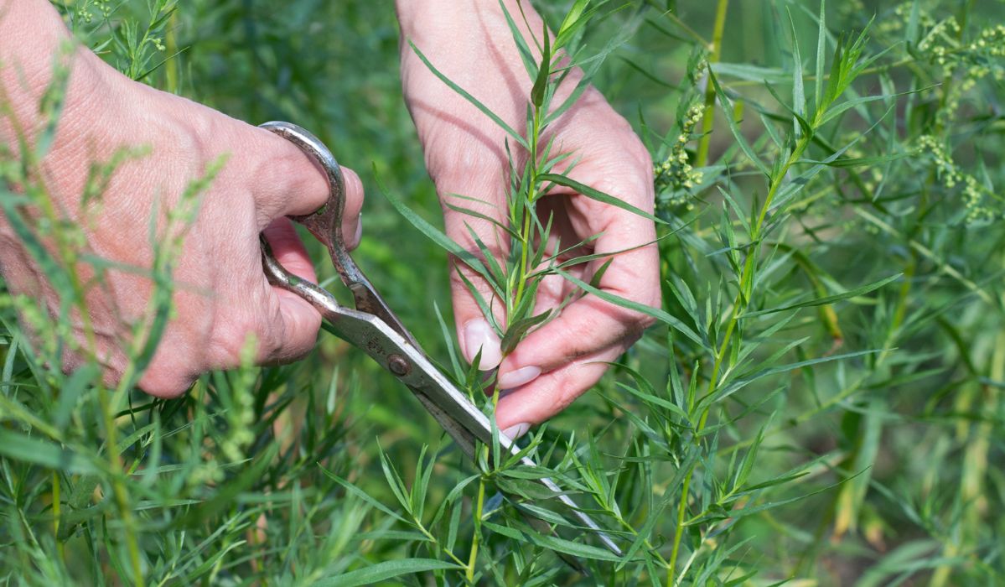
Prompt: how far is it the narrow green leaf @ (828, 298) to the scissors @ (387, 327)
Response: 0.168 metres

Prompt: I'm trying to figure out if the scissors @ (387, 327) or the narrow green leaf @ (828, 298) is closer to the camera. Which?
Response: the narrow green leaf

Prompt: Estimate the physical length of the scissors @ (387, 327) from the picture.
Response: 0.199 metres

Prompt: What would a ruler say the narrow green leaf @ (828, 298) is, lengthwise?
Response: 0.051 metres

